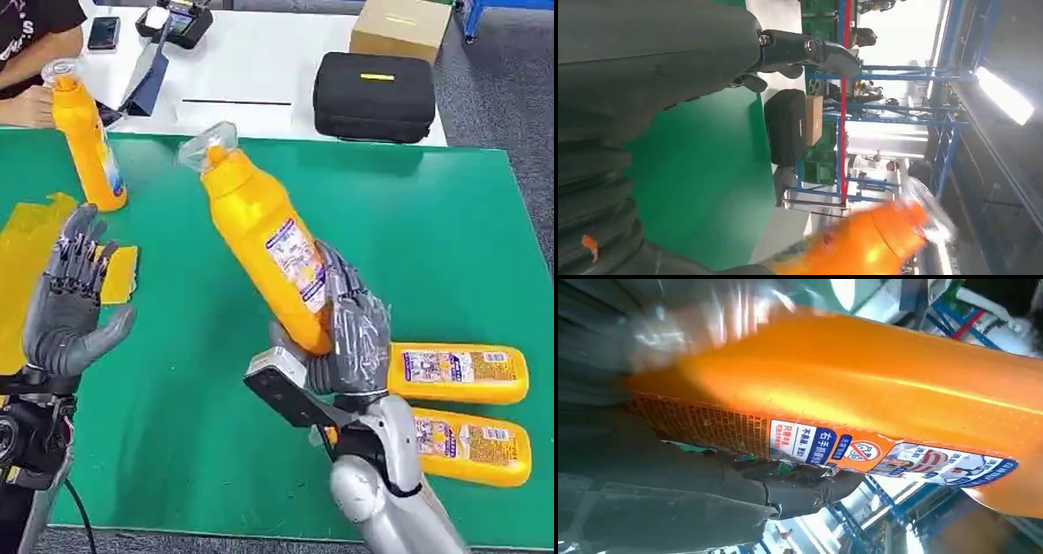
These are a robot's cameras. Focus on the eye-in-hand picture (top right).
In camera coordinates, point 631,171 has a depth of 34.1 cm.
Going straight from point 649,140 to point 631,171 covers 5.3 cm.
The camera is separated from point 649,140 by 37.0 cm.
